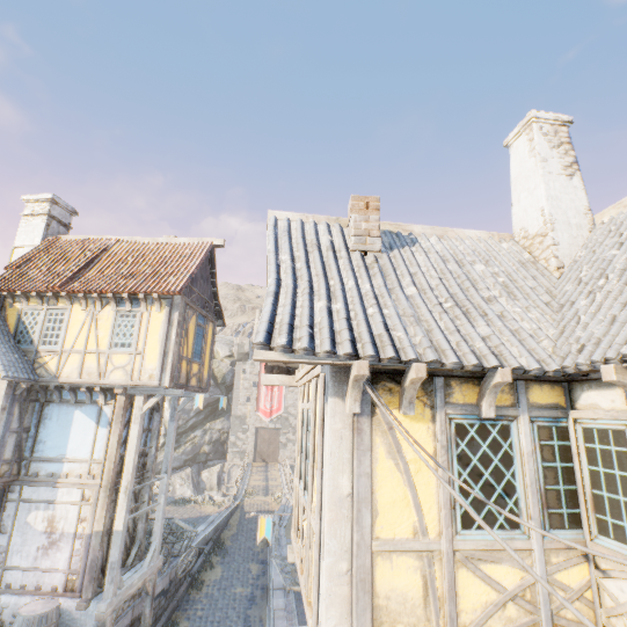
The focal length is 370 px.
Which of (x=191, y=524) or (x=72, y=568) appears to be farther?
(x=191, y=524)

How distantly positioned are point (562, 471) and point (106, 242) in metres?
16.3

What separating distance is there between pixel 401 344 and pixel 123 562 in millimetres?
14260

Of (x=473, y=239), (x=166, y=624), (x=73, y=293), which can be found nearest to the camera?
(x=473, y=239)

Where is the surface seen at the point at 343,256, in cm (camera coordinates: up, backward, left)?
(94, -608, -50)

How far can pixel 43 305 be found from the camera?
12725mm

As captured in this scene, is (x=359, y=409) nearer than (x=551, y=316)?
Yes

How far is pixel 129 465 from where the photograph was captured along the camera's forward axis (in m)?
11.7

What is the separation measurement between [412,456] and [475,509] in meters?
0.93

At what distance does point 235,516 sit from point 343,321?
24373 mm

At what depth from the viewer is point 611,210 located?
6451mm

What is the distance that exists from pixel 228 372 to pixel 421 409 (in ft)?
151

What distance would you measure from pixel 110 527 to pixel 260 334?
12.2m

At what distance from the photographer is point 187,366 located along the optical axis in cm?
1327

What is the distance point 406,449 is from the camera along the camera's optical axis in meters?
4.36

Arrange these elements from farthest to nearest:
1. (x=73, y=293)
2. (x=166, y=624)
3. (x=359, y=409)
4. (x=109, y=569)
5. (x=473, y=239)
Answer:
(x=166, y=624) → (x=73, y=293) → (x=109, y=569) → (x=473, y=239) → (x=359, y=409)

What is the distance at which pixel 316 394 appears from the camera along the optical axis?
5.42 meters

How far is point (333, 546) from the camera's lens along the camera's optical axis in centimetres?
405

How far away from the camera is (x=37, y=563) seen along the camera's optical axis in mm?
11310

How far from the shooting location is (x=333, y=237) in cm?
672

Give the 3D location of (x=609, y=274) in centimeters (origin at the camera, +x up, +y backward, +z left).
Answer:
(54, -501, -405)

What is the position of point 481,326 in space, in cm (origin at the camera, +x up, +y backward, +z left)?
(-17, -487, -222)

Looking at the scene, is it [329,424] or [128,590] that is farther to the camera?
[128,590]
